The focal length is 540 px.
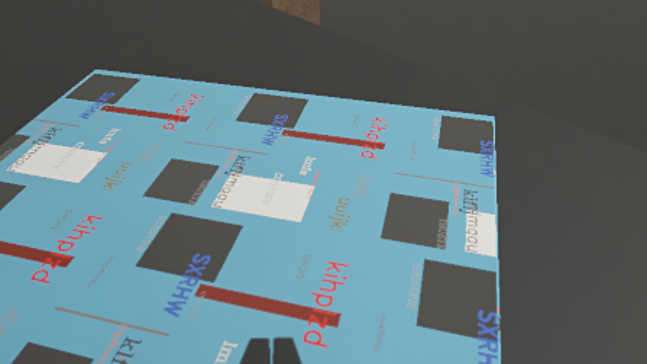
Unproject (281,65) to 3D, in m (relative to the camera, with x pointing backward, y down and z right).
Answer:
(-0.362, -0.079, -0.029)

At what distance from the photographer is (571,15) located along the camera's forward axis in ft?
8.192

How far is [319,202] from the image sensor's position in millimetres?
190

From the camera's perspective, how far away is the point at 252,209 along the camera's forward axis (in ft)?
0.614

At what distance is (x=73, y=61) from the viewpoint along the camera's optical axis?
1.207 ft

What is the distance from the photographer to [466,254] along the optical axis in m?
0.172

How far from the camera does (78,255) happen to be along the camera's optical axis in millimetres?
169

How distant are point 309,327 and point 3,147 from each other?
0.153m

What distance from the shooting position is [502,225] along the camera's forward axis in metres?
0.242

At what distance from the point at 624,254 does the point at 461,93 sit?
5.45 inches

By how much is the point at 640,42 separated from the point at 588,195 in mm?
2395

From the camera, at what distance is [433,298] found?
0.159 m

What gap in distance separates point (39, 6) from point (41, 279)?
14.89 inches

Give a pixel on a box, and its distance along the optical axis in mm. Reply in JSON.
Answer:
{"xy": [188, 260], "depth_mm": 169}

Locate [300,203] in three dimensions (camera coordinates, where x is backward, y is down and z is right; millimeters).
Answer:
(-190, 8, -8)
